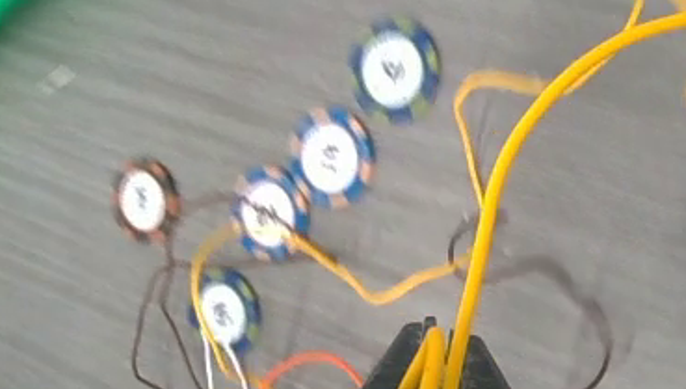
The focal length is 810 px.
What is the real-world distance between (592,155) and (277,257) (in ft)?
0.48

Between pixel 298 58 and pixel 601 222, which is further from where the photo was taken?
pixel 298 58

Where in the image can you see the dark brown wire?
[606,348]

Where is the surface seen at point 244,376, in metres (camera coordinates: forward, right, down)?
(0.372, -0.044, 0.084)

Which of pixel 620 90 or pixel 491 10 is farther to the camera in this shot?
pixel 491 10

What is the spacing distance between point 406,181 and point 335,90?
5.1 cm

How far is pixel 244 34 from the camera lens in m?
0.37

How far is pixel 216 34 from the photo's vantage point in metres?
0.38

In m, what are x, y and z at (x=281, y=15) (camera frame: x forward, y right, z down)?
(0.359, -0.025, -0.076)

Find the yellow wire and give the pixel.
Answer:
(538, 105)

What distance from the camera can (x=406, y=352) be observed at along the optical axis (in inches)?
5.05

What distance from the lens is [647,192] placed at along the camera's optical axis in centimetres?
27.3

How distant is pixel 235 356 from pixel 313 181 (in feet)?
0.30

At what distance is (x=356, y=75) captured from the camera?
1.104 feet

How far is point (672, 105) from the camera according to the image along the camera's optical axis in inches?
10.57

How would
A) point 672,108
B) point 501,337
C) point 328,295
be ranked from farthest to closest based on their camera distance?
1. point 328,295
2. point 501,337
3. point 672,108

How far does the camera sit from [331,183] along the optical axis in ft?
1.12

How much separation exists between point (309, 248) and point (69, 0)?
0.19 m

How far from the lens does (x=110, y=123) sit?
41.5 cm

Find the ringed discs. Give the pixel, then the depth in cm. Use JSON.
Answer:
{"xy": [333, 155], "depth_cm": 34.1}
